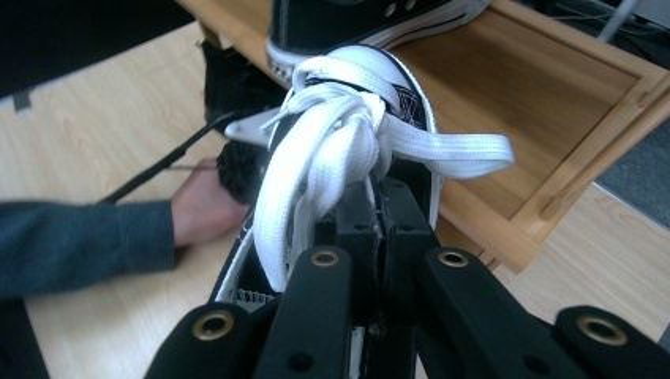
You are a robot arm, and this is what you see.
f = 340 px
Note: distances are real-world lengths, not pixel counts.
The distance from the point at (x=613, y=30) to the point at (x=626, y=360) is 1.751 m.
In camera coordinates, the point at (x=613, y=30) has a depth of 1.310 m.
Comparing how far the point at (x=242, y=59) and the point at (x=449, y=319) are from the camera, the nearer is the point at (x=449, y=319).
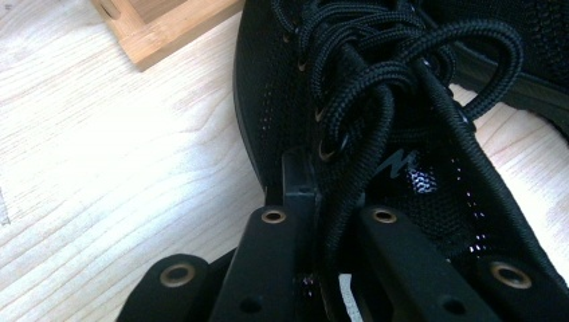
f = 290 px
The distance from the point at (x=169, y=30) to the point at (x=121, y=164) is 0.090 m.
In camera coordinates, the point at (x=430, y=40) has a depth of 0.084 m.
Comparing how far the point at (x=332, y=62) and the point at (x=66, y=283) are from the camera, the nearer is the point at (x=332, y=62).
